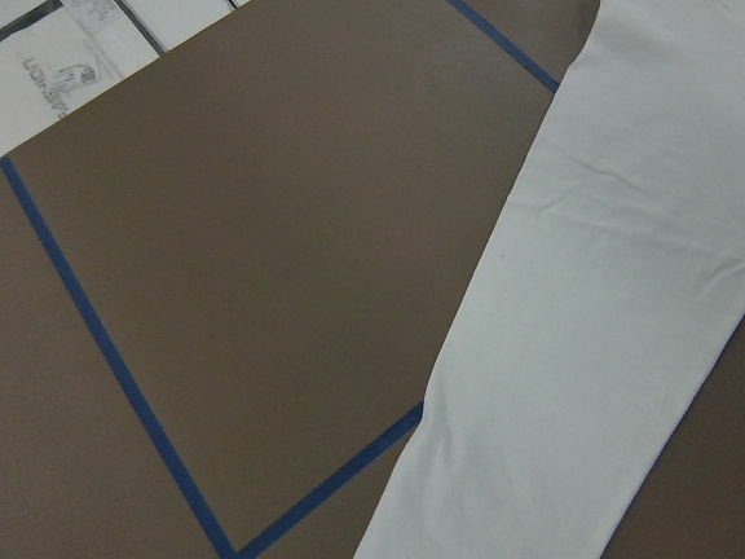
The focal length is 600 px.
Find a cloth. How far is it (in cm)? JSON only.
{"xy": [677, 164], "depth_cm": 46.1}
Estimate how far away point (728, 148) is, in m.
0.463
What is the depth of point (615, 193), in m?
0.457
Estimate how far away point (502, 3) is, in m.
0.540
